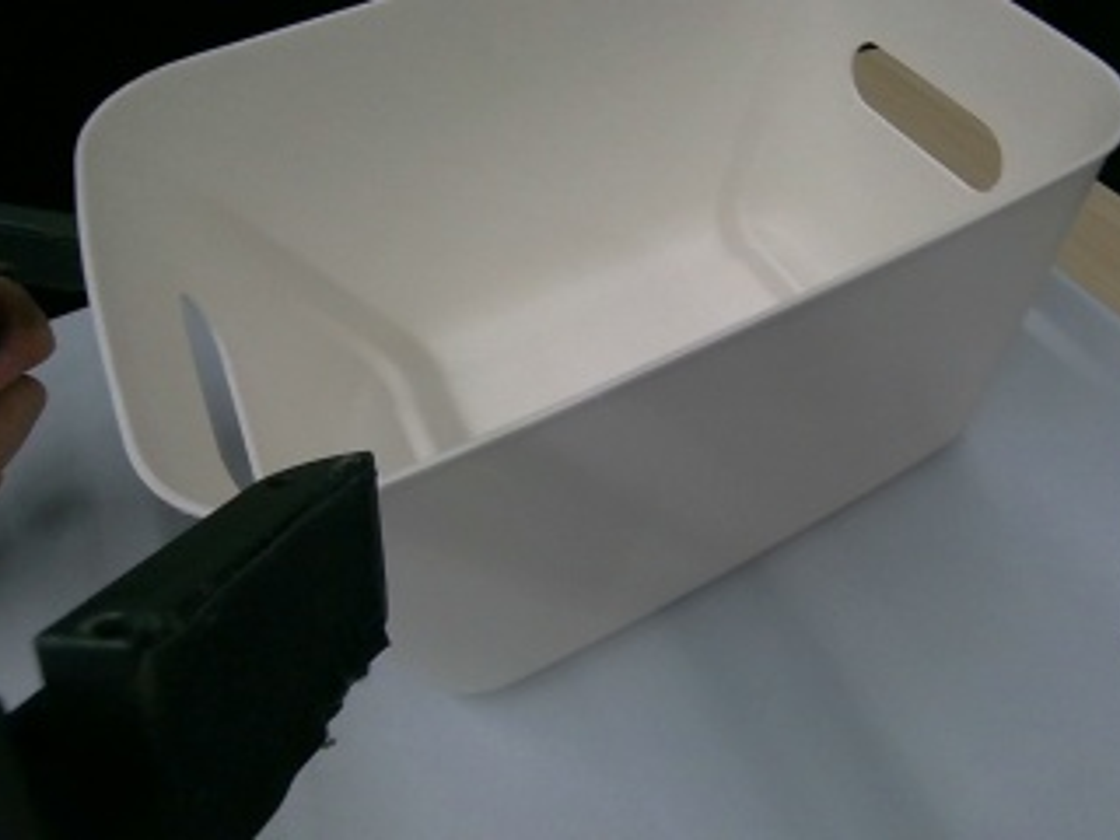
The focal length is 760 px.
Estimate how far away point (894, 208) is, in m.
0.313
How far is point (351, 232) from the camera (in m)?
0.292
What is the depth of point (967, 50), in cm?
25.3
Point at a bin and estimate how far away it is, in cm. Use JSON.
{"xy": [691, 474], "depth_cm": 20.2}
